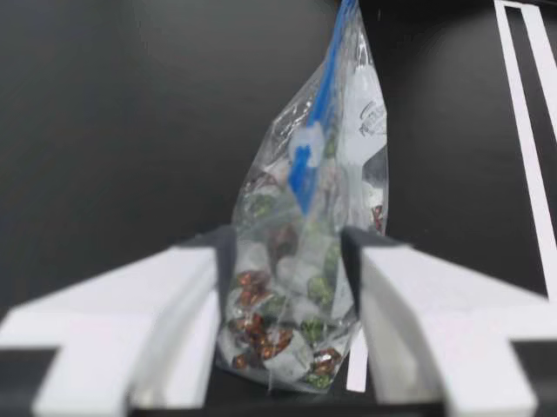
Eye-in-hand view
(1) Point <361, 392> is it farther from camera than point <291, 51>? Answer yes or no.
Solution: no
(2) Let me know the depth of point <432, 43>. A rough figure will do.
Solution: Maybe 20 inches.
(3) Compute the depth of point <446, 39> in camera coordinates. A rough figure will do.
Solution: I'd say 20 inches.
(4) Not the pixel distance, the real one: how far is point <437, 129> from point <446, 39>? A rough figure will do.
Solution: It's about 5 inches.
